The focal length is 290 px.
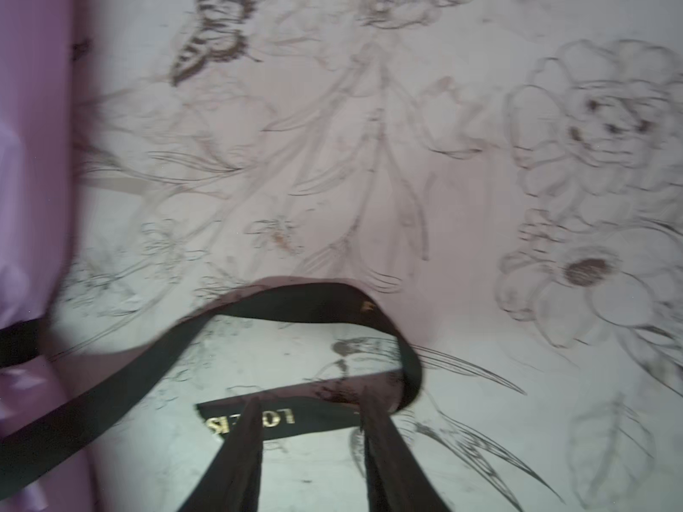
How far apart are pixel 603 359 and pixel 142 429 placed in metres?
0.28

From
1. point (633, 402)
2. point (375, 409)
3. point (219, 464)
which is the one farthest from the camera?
point (633, 402)

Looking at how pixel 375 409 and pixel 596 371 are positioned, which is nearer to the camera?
pixel 375 409

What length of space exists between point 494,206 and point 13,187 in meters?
0.28

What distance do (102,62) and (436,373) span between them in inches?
12.22

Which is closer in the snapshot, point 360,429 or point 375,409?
point 375,409

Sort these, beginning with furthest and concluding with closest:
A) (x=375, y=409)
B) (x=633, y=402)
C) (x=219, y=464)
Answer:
(x=633, y=402) > (x=375, y=409) > (x=219, y=464)

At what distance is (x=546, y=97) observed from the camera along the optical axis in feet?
0.61

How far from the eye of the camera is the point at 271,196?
0.614 feet

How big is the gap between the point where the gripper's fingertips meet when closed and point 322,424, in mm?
93

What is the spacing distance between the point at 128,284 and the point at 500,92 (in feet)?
0.89

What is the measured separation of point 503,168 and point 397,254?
80 mm

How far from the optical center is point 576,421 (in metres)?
0.17

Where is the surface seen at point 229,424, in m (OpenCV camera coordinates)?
(-0.071, 0.100, 0.178)

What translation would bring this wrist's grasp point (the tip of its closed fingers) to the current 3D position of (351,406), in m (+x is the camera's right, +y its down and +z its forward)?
(0.016, 0.036, 0.081)

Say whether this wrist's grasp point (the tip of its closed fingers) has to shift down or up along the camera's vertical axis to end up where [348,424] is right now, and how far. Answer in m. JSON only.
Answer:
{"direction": "down", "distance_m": 0.045}

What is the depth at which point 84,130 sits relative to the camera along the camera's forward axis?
19.3 centimetres

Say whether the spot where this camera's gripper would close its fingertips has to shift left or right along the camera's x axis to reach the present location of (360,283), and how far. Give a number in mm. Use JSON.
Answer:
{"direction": "right", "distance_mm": 22}

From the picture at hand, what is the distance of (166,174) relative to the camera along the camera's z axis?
0.19 metres

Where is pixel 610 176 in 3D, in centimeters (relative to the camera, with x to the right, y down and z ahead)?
(15.3, -4.3, 18.3)

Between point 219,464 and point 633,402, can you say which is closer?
point 219,464

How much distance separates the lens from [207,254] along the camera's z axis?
0.19 meters

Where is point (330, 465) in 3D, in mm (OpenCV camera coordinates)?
(-8, 117, 176)

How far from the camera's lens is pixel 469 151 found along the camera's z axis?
7.33 inches

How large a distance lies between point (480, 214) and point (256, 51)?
18.1 cm

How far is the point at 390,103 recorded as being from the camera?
189 millimetres

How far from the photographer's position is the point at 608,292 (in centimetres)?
17.9
